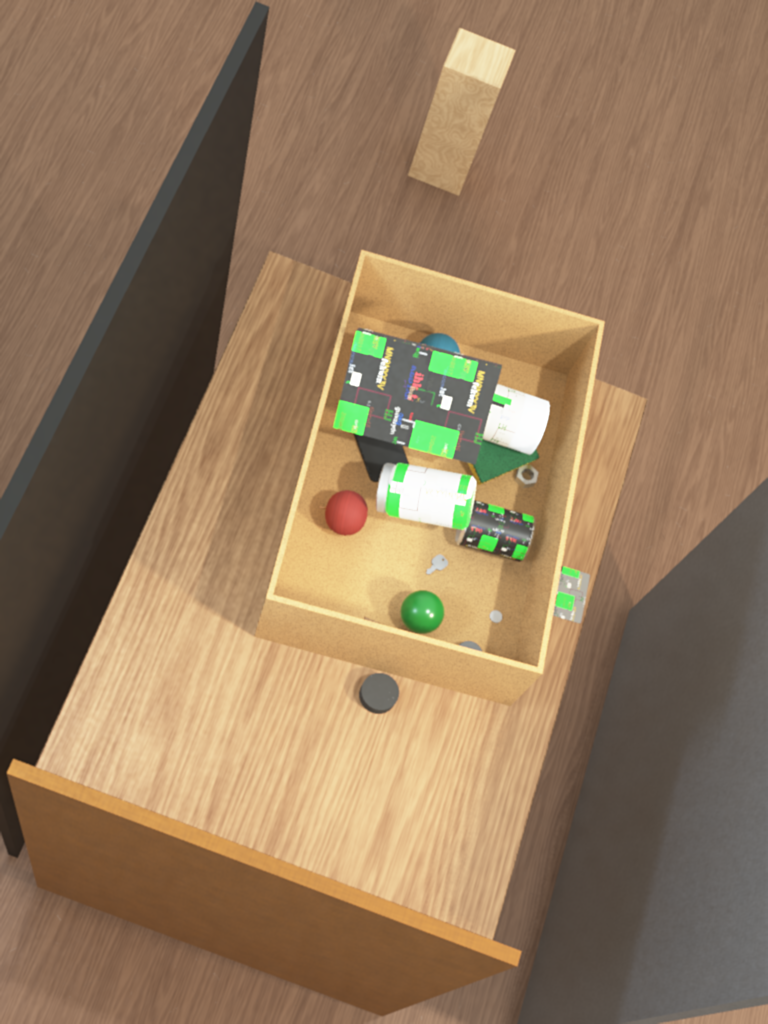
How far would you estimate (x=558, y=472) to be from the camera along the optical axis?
221.2cm

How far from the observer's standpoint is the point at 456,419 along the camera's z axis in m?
2.108

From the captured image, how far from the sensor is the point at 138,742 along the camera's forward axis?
199.6 cm

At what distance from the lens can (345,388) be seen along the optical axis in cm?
211.2

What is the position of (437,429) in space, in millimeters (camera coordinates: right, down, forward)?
(81, -124, 2115)

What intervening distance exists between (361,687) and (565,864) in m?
0.986

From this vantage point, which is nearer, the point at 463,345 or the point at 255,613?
the point at 255,613

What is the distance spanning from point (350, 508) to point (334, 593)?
13.3 centimetres

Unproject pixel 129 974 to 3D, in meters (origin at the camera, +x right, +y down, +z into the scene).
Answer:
(-0.480, 0.873, 2.651)

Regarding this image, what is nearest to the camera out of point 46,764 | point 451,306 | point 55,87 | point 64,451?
point 64,451

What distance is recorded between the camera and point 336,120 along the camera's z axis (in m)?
3.530

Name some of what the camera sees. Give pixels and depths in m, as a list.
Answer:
- jar [426,495]: 2.081 m
- can [498,531]: 2.150 m

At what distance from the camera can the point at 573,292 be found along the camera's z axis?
3.456 metres

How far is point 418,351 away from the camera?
6.843ft

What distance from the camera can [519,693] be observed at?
206.0 centimetres

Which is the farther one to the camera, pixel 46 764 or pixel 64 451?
pixel 46 764

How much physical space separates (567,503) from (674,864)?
60.2 centimetres

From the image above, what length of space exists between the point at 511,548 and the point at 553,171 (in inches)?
67.90
